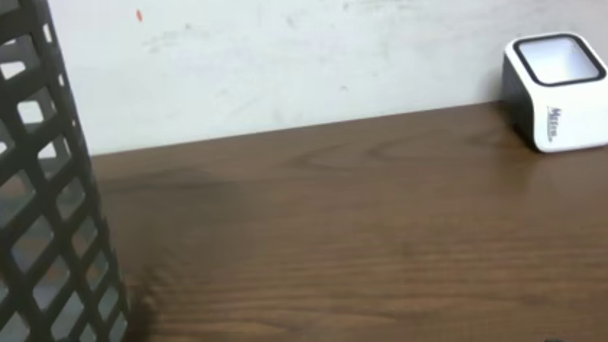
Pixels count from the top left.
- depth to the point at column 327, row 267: 0.374 metres.
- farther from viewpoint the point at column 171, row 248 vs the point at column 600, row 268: The point at column 171, row 248.
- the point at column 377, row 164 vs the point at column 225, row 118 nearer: The point at column 377, row 164.
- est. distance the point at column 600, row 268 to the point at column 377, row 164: 0.237 metres.
